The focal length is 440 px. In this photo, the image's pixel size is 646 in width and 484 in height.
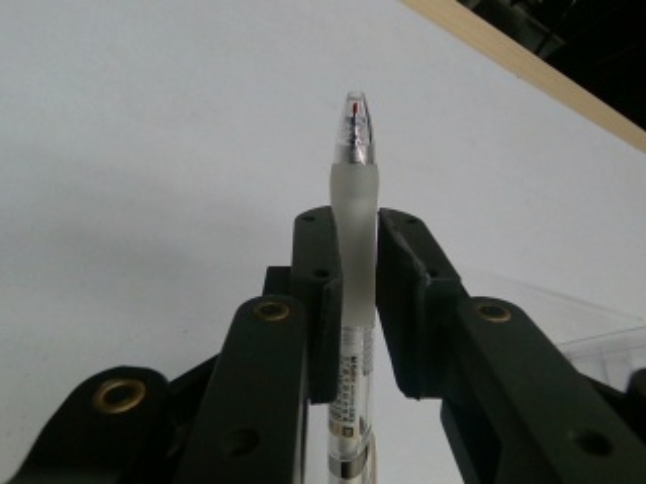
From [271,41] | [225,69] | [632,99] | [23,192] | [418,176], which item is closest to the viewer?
[23,192]

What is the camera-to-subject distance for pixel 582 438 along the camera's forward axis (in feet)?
0.17

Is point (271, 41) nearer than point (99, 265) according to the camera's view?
No

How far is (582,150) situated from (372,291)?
1.337 feet

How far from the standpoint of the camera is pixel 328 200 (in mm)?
228

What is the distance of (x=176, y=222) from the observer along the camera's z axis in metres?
0.18

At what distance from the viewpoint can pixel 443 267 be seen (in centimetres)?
8.4

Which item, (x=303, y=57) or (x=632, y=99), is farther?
(x=632, y=99)

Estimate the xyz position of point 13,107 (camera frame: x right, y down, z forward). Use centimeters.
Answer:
(-11.6, -5.0, 16.3)

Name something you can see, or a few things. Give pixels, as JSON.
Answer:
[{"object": "pen", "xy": [352, 293]}]

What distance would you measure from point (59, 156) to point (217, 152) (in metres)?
0.06

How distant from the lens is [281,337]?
6.7 cm

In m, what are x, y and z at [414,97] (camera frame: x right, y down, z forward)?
(0.064, -0.100, 0.304)

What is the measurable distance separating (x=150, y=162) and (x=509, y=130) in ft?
0.96

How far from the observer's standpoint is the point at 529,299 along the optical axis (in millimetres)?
289

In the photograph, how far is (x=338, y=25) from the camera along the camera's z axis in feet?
0.95

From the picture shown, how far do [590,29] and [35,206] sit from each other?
1518 millimetres

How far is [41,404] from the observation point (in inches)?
5.38
